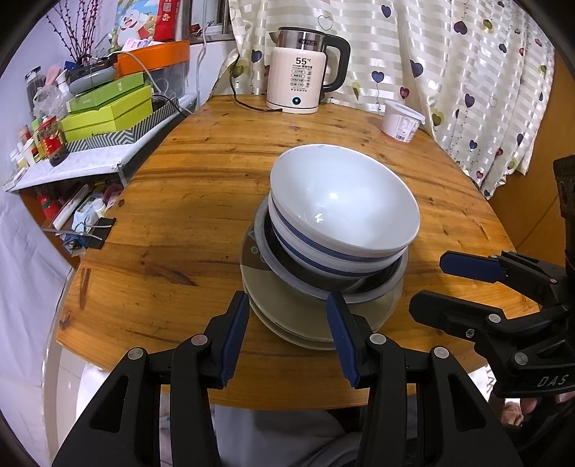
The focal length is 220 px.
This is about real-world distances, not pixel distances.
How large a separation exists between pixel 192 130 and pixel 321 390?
19.30 inches

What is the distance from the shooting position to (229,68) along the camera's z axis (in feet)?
1.578

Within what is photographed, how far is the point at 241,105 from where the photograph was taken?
0.512 metres

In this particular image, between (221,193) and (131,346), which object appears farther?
(221,193)

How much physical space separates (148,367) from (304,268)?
10.7 cm

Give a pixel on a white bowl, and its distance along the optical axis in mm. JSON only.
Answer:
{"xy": [341, 201], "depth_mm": 193}

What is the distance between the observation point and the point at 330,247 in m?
0.116

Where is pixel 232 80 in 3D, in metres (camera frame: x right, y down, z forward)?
(-0.183, -0.550, 0.597)

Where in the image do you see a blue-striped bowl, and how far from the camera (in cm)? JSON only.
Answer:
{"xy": [309, 252], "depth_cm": 12.4}

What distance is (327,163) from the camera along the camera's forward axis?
18.1 cm

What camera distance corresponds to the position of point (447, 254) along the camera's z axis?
0.466 feet

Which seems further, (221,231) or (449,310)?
(221,231)

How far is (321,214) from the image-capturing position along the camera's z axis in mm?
198

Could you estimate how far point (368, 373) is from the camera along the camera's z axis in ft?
0.211

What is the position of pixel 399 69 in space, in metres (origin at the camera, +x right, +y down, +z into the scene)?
(0.397, -0.599, 0.519)

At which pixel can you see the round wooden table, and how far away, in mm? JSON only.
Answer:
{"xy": [187, 223], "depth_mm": 240}

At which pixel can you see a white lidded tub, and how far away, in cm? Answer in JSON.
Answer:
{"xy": [401, 120], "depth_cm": 43.7}

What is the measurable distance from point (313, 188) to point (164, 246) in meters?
0.168

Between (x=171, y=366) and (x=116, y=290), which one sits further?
(x=116, y=290)

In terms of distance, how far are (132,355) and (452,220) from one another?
0.433 meters

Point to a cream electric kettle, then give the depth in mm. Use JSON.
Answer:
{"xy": [300, 83], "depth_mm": 437}

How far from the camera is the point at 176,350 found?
0.069m

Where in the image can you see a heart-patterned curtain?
[467, 72]
